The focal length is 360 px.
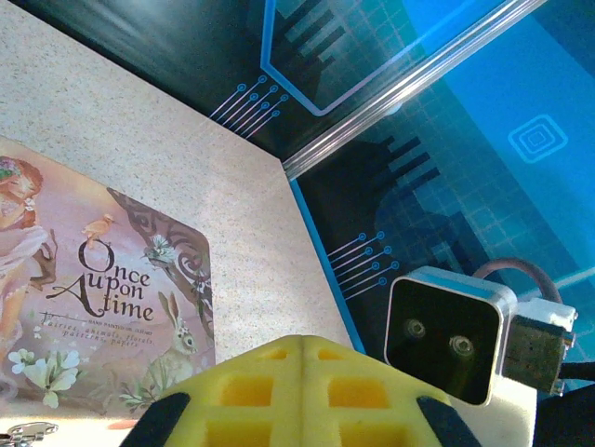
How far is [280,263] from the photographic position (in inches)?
25.57

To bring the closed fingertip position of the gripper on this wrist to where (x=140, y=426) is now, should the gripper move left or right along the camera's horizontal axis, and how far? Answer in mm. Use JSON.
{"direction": "left", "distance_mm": 25}

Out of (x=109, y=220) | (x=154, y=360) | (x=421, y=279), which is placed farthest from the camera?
(x=109, y=220)

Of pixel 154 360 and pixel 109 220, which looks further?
pixel 109 220

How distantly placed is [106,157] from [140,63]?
0.238 m

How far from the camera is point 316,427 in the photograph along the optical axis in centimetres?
5.4

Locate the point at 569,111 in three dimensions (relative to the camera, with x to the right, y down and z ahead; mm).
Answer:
(494, -202, 649)

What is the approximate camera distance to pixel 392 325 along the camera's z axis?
0.152 metres

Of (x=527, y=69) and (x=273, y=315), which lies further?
(x=527, y=69)

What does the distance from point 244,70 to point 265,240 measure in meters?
0.319

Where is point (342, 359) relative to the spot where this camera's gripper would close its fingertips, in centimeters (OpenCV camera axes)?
(0.8, -0.5, -1.7)

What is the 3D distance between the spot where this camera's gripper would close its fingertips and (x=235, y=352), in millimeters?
382

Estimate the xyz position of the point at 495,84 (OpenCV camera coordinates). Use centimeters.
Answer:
(40.4, -28.3, 73.2)

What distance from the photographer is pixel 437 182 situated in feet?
2.494

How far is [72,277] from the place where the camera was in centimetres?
23.8

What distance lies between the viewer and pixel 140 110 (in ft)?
1.786

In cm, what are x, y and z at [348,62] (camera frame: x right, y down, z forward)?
(10.4, -32.7, 73.8)

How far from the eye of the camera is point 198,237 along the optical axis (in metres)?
0.363

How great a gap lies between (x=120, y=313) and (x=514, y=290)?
643 mm

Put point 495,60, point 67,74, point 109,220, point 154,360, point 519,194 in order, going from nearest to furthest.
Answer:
point 154,360 < point 109,220 < point 67,74 < point 519,194 < point 495,60

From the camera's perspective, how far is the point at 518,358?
0.126 meters

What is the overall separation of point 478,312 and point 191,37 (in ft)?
2.004

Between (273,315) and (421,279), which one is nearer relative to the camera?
(421,279)

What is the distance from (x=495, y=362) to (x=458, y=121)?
28.97 inches

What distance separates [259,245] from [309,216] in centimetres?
30.5

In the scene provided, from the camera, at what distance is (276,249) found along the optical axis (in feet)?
2.176

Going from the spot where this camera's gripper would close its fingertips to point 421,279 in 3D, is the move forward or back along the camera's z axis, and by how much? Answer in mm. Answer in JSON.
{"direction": "forward", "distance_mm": 50}
